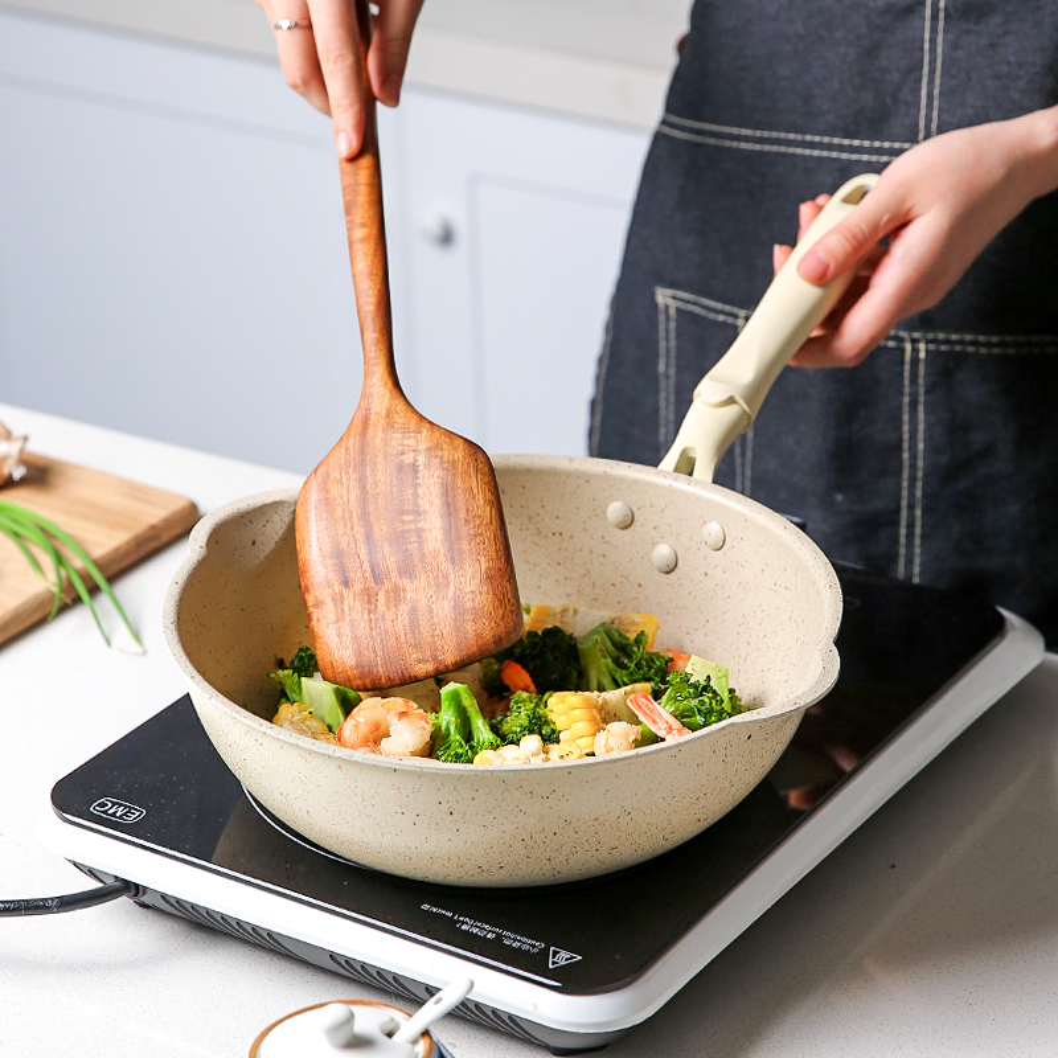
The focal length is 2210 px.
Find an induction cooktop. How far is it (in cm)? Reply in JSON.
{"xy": [550, 931], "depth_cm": 83.9}
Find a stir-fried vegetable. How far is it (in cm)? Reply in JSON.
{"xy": [530, 718], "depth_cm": 91.3}
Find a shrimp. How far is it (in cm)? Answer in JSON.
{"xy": [388, 728], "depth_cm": 90.3}
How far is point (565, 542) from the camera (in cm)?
105.1
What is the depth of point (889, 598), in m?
1.081
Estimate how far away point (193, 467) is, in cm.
128.8
